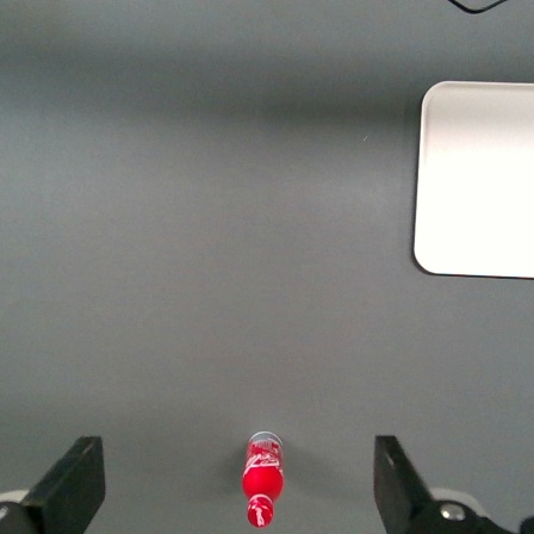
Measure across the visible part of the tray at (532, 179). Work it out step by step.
Real size ≈ 26.7 cm
Edge pixels: (525, 278), (530, 83)
Size in pixels = √((530 − 525)² + (278 − 83)²) = 195 px
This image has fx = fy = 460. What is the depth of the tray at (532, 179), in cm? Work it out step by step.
Depth = focal length × real size ÷ size in pixels = 460 × 26.7 ÷ 195 = 63.0 cm
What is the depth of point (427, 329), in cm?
65.3
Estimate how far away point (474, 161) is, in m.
0.63
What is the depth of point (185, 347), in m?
0.67
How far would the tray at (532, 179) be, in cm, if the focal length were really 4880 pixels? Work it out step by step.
Depth = focal length × real size ÷ size in pixels = 4880 × 26.7 ÷ 195 = 668.2 cm
